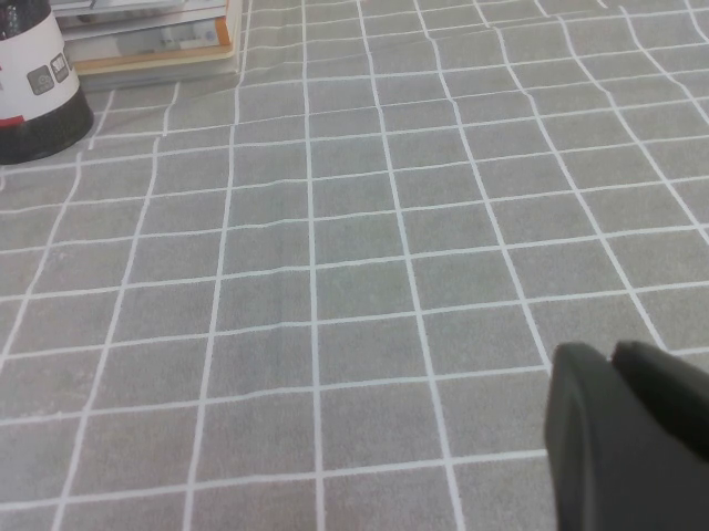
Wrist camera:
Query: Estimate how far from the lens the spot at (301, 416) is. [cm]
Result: The camera is 26.6 cm from the spot at (301, 416).
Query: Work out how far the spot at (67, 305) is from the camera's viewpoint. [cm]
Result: Roughly 32.8 cm from the viewpoint.
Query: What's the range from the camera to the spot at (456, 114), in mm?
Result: About 424 mm from the camera.
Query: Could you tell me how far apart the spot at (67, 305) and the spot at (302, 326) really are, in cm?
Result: Best guess: 12.0 cm.
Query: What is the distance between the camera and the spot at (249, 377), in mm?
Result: 284 mm or so.
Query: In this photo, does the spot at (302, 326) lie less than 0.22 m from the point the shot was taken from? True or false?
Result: false
